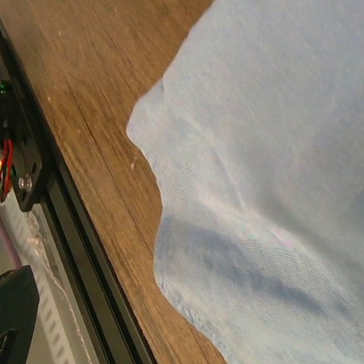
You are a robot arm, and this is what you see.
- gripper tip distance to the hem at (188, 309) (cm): 8.7
